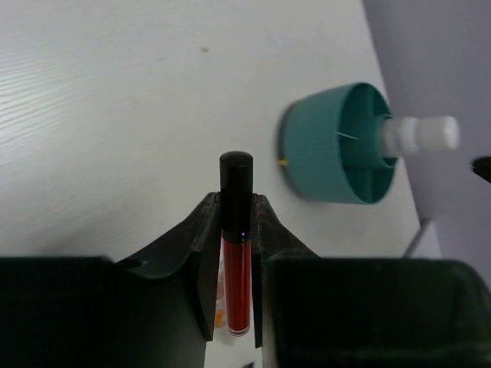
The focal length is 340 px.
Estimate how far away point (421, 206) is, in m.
0.78
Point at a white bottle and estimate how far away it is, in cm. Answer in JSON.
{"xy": [420, 133], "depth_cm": 35.0}
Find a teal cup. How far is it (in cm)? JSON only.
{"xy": [325, 147], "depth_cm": 37.3}
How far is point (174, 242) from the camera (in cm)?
9.0
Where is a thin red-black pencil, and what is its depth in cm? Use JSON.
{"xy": [236, 255], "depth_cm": 15.2}
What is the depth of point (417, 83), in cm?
65.7
